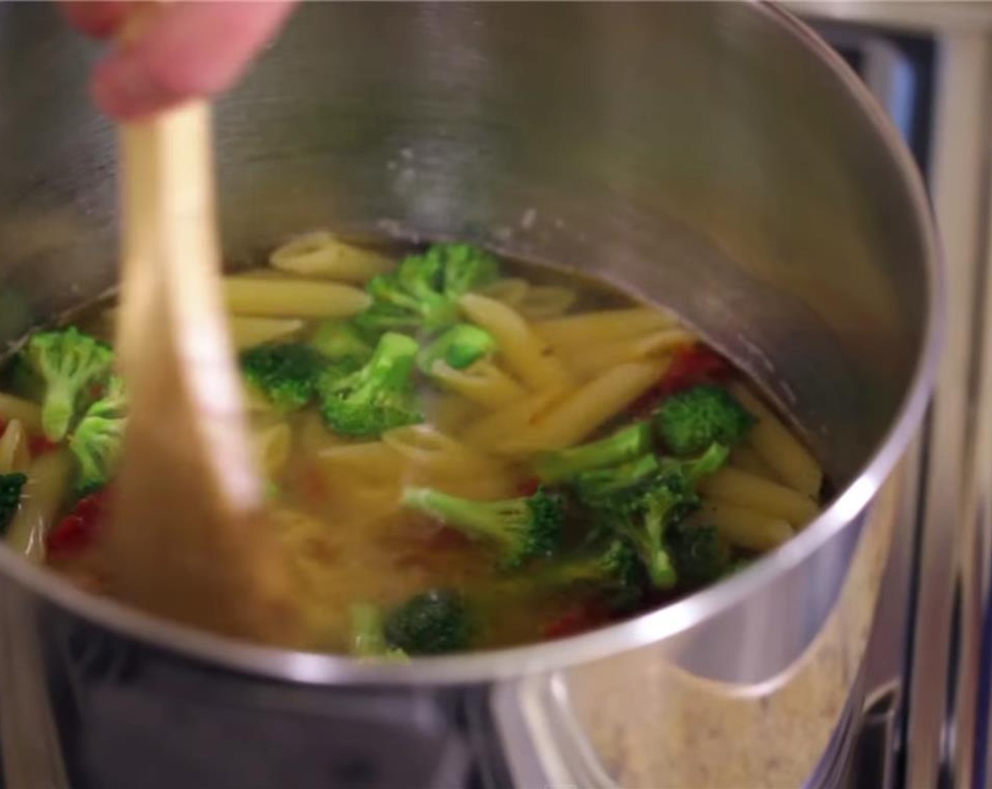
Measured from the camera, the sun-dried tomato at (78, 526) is 26 inches away.
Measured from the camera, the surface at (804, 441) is 27 inches away.
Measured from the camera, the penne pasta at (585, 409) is 27 inches away.
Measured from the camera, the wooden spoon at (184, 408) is 21 inches away.
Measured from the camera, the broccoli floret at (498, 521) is 25 inches away.
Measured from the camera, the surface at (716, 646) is 19 inches away.
